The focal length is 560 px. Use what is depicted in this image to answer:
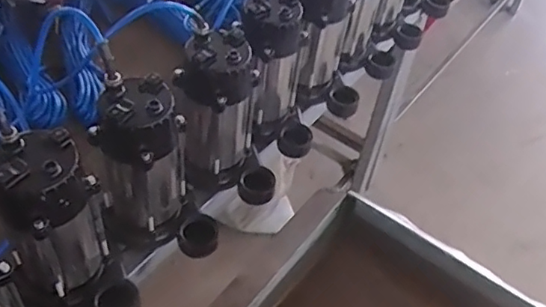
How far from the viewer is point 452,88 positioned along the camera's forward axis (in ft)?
6.959

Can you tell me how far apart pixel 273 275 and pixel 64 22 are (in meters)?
0.526

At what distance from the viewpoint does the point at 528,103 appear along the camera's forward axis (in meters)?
2.160

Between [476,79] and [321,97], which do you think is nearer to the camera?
[321,97]

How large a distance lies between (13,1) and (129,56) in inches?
8.90

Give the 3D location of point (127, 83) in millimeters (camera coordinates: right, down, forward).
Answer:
(-170, -82, 665)

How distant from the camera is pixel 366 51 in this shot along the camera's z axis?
1.084 m

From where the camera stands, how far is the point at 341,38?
96.5cm

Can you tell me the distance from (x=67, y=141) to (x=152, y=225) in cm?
18.9

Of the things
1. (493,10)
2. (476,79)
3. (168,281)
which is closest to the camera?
(168,281)

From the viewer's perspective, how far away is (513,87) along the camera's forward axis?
2.203m

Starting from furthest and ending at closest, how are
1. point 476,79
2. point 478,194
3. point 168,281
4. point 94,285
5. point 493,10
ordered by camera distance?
point 493,10, point 476,79, point 478,194, point 168,281, point 94,285

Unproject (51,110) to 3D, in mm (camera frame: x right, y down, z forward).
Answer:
(-346, -67, 892)

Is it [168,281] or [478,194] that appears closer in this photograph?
[168,281]

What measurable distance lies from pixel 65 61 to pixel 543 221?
1.584 metres

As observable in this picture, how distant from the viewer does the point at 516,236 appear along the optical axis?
5.985 ft

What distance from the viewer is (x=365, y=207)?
900 millimetres

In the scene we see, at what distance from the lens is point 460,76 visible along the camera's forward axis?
2154mm

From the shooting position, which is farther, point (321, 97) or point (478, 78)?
point (478, 78)

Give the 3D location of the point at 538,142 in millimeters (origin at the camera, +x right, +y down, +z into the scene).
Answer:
(986, -40, 2063)

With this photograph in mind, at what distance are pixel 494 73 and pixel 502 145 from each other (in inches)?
13.91

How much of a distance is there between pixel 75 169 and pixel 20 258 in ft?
0.625

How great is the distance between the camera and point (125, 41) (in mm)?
1098
